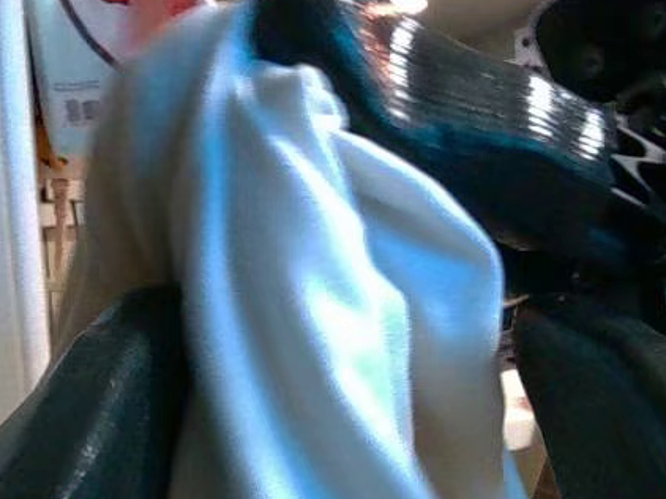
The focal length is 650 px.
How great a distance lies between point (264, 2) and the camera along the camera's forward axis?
91mm

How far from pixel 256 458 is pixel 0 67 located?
27.5cm

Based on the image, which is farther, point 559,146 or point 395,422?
point 559,146

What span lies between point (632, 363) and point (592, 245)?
3.9 cm

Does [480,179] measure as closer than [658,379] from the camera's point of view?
No

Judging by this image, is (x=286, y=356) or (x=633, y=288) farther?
(x=633, y=288)

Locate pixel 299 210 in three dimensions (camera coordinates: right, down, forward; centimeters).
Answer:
(-0.4, -0.5, 7.7)

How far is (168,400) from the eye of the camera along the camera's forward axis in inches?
3.05

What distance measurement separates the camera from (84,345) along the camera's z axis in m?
0.074

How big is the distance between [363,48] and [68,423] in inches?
2.37

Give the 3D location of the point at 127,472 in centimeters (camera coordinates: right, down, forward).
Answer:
(-2.2, 2.4, 6.7)

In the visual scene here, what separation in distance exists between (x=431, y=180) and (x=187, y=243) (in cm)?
3.6

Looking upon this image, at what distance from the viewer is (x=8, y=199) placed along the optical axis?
0.282m

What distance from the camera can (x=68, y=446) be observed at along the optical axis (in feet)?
0.199

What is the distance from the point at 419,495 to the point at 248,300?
0.098ft

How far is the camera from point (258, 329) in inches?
2.94

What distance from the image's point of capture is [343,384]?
7.3 cm

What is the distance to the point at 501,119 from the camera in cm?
9.8

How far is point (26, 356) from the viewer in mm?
284

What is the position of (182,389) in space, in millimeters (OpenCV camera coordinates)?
(-19, 18, 81)

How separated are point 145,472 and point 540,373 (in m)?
0.056
